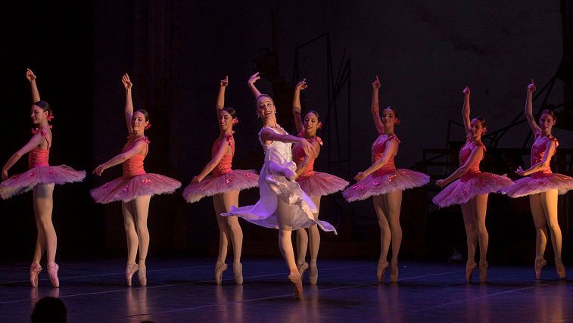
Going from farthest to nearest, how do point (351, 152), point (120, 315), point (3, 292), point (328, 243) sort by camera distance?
point (351, 152)
point (328, 243)
point (3, 292)
point (120, 315)

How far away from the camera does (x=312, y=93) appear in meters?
24.5

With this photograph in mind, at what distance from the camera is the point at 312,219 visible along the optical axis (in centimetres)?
1125

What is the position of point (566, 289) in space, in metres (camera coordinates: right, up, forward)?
(2.06, -0.94, 12.60)

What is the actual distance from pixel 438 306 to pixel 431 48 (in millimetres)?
13346

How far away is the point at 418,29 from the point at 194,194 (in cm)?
1058

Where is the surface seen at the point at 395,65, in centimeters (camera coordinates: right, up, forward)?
(152, 134, 2382)

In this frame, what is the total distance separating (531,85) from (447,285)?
1877 mm

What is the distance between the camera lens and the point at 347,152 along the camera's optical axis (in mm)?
24232

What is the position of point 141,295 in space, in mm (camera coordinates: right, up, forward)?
(-1011, -937, 11965)

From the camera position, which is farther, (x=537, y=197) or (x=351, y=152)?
(x=351, y=152)

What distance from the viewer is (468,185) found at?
13559 millimetres

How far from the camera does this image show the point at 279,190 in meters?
11.2

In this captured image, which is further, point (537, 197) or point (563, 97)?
point (563, 97)

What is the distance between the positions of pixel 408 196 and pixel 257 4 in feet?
19.8

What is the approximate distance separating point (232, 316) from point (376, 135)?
1464 centimetres

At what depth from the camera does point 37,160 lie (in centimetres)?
1322

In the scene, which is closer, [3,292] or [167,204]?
[3,292]

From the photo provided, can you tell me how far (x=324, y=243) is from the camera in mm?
20313

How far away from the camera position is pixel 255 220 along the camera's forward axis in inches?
456

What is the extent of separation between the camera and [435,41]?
23.6 m

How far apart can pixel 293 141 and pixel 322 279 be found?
3.76 m

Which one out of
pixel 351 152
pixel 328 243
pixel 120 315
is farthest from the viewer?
pixel 351 152
